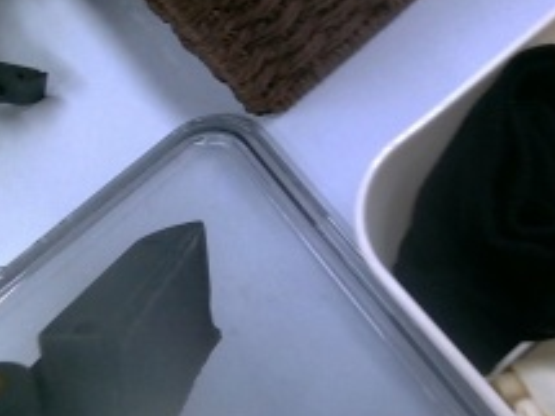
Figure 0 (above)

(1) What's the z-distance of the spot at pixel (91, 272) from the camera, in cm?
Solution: The spot at pixel (91, 272) lies at roughly 25.9 cm from the camera.
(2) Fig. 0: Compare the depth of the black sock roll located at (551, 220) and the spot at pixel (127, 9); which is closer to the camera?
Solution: Weighing the black sock roll located at (551, 220) against the spot at pixel (127, 9) for camera distance, the nearer is the black sock roll located at (551, 220).
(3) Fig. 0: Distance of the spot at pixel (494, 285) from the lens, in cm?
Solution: The range from the camera to the spot at pixel (494, 285) is 14.1 cm.
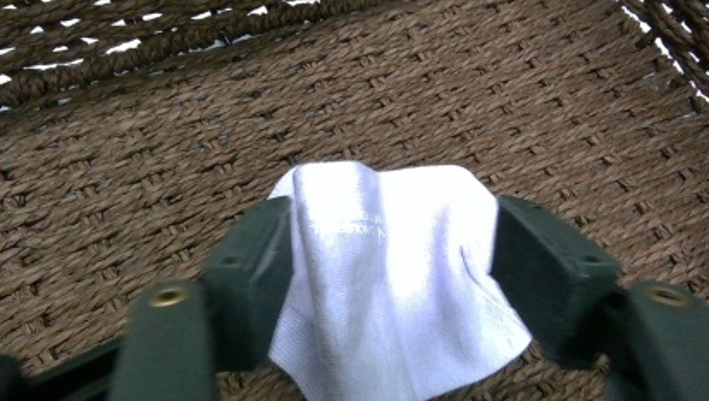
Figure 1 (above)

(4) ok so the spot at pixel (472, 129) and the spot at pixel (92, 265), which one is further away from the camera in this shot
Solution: For the spot at pixel (472, 129) versus the spot at pixel (92, 265), the deeper object is the spot at pixel (472, 129).
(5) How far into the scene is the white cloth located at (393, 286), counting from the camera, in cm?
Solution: The depth of the white cloth located at (393, 286) is 12.5 cm.
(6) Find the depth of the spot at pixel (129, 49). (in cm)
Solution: The spot at pixel (129, 49) appears at a camera distance of 15.5 cm.
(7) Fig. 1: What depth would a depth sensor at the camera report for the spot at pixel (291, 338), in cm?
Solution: Measured from the camera, the spot at pixel (291, 338) is 11.9 cm away.
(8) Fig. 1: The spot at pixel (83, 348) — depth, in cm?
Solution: The spot at pixel (83, 348) lies at roughly 12.6 cm from the camera.
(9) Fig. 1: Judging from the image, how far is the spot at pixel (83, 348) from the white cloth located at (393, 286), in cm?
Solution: The real-world distance between the spot at pixel (83, 348) and the white cloth located at (393, 286) is approximately 10.6 cm.
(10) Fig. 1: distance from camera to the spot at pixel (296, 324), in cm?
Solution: The estimated depth of the spot at pixel (296, 324) from the camera is 11.4 cm.
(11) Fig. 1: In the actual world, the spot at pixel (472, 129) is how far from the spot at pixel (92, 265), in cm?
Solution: The segment joining the spot at pixel (472, 129) and the spot at pixel (92, 265) has a length of 15.9 cm.
